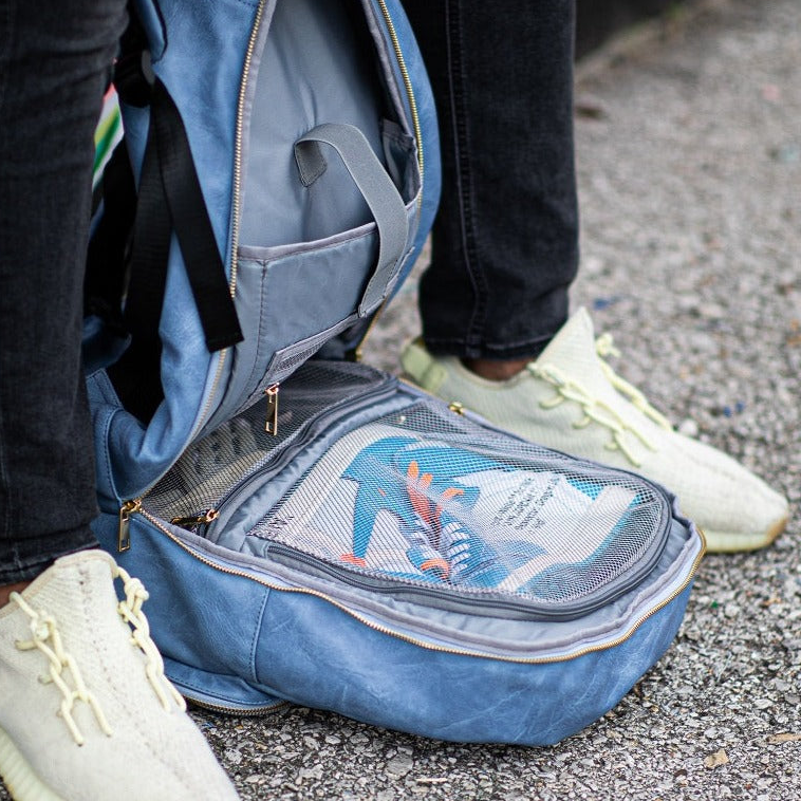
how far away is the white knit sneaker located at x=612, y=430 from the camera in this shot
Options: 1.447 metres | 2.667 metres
1.447 metres
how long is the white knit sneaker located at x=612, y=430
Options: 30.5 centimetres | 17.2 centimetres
30.5 centimetres
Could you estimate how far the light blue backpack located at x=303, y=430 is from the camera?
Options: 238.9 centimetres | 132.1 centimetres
132.1 centimetres
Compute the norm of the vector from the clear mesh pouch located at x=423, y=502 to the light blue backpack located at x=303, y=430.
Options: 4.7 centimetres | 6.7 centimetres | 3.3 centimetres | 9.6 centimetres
9.6 centimetres
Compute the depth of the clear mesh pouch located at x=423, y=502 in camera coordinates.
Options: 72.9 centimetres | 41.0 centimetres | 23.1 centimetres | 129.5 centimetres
129.5 centimetres
